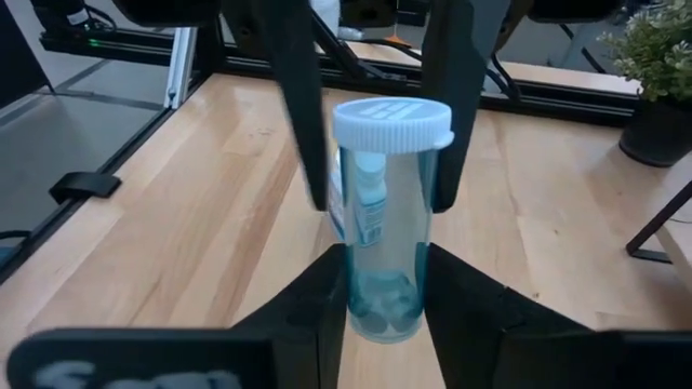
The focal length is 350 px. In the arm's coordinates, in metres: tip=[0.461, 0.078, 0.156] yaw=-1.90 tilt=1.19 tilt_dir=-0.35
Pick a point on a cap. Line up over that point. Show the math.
Cap: pixel (390, 122)
Spot straight below the gripper: (380, 254)
Offset right in the picture ≈ -0.004 m
Offset up in the picture ≈ -0.008 m, after correcting for the viewing angle (in raw pixels, the point is above the landing spot)
Picture right, in the arm's axes = (cos(yaw), sin(yaw)) = (cos(-1.90), sin(-1.90)) = (-0.323, -0.946)
Picture up, in the arm's axes = (-sin(yaw), cos(yaw)) = (0.946, -0.323)
Move = offset right * picture right + offset up * picture up = -0.004 * (-0.323, -0.946) + (-0.008) * (0.946, -0.323) = (-0.006, 0.006) m
New position = tip + move = (0.461, 0.078) + (-0.006, 0.006) = (0.455, 0.084) m
Distance to move = sqrt((-0.006)^2 + 0.006^2) = 0.008 m
Lined up before the move (within 0.02 m)? 0.008 < 0.02, so yes
